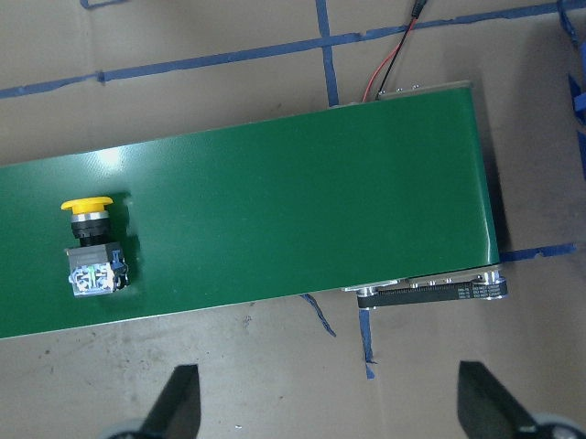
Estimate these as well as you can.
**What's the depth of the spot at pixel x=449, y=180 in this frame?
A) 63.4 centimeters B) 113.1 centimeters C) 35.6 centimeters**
C)

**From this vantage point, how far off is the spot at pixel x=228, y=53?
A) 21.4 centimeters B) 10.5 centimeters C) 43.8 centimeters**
C)

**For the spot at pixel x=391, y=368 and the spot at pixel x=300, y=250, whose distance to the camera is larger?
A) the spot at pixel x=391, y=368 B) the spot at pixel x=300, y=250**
A)

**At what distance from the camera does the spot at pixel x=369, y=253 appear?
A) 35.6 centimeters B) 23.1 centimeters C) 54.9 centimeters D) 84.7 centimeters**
A)

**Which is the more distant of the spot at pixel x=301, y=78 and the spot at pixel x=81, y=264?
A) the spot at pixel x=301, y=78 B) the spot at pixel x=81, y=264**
A)

